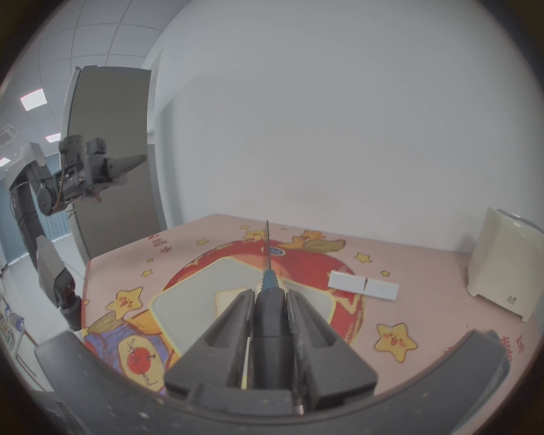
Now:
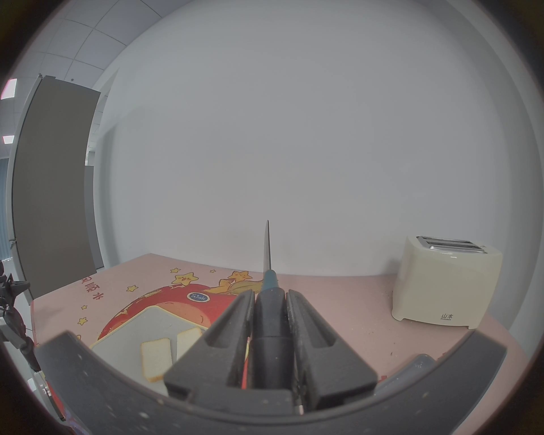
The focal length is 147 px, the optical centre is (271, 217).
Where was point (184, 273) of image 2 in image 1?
[254, 229]
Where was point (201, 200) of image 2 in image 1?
[274, 157]
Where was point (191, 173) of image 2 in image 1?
[262, 131]
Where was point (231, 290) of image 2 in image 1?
[306, 246]
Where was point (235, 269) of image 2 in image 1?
[306, 228]
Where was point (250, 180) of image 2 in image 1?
[328, 134]
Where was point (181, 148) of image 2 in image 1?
[248, 107]
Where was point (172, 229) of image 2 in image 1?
[241, 188]
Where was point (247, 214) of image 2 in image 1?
[325, 170]
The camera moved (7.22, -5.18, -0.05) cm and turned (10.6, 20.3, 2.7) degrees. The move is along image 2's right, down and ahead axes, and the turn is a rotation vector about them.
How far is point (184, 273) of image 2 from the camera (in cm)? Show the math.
In image 1: (254, 229)
Lens distortion: too large to triangulate
Estimated depth ≈ 42.9 cm
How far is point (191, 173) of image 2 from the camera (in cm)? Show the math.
In image 1: (262, 131)
Lens distortion: too large to triangulate
Estimated depth ≈ 47.9 cm
